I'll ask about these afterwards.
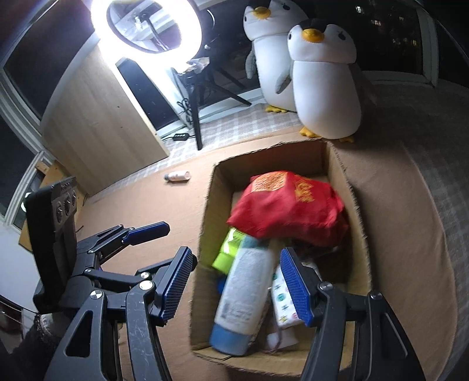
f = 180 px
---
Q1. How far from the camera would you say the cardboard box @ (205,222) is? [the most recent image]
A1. Approximately 22.2 cm.

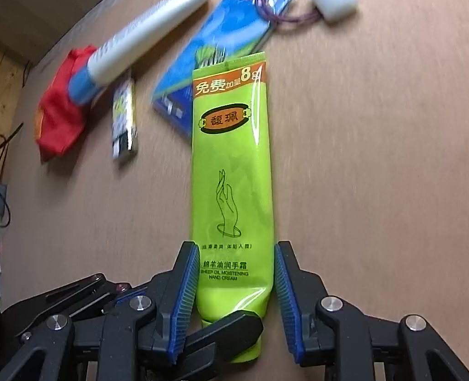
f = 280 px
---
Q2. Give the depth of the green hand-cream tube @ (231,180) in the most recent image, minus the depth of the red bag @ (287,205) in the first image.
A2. -3.8 cm.

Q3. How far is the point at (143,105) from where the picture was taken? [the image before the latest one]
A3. Approximately 48.4 cm.

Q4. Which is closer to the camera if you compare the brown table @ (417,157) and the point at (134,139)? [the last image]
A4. The brown table @ (417,157).

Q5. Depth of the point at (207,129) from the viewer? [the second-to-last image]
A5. Approximately 47.2 cm.

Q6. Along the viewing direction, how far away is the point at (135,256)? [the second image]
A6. Approximately 18.4 cm.

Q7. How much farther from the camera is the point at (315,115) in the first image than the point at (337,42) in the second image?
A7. 11.5 cm.

